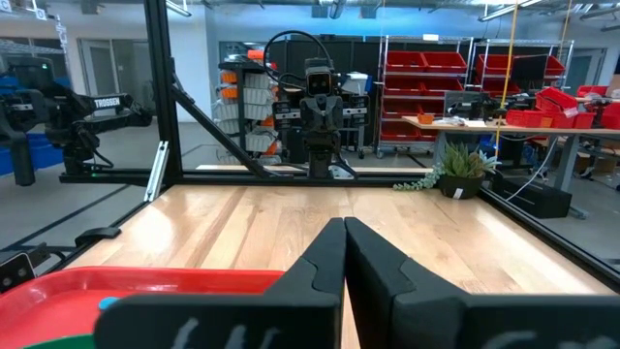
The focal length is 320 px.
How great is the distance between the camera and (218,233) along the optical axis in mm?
521

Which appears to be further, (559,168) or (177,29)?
(177,29)

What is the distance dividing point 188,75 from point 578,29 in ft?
18.794

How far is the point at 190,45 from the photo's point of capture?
4.532 metres

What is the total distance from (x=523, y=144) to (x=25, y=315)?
4.512 m

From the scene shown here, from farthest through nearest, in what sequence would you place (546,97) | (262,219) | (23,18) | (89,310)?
(23,18)
(546,97)
(262,219)
(89,310)

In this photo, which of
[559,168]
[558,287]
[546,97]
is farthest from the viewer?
[559,168]

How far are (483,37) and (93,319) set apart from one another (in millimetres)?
5418

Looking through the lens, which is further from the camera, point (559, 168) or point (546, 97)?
point (559, 168)

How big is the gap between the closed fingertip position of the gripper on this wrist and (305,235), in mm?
416

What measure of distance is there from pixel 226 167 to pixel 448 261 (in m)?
0.611

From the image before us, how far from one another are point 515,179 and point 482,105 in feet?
3.200

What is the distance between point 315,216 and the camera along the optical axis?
1.937ft

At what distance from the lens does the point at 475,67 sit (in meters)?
4.267

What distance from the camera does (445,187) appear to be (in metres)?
0.686

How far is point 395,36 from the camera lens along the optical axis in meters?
4.205

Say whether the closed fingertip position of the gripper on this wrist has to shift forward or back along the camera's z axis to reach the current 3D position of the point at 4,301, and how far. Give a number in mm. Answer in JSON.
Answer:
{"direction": "forward", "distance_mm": 217}

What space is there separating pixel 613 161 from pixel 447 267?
14.872 feet

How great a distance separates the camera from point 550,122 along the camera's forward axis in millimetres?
2432

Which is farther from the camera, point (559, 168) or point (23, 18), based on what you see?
point (23, 18)

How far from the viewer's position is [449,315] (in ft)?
0.125

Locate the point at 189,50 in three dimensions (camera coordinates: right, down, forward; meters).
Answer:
(-1.778, -1.828, 4.549)

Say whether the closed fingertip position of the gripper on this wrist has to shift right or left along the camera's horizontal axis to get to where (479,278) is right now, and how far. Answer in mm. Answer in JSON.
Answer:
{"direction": "right", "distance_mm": 208}

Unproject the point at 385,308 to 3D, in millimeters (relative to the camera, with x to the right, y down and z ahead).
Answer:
(15, 26, 62)

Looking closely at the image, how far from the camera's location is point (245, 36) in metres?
4.643

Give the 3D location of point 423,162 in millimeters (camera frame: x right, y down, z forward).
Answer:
(1527, -183, 4223)

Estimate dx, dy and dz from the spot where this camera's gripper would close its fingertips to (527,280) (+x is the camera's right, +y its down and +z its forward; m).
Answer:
(0.269, 0.117, 0.291)
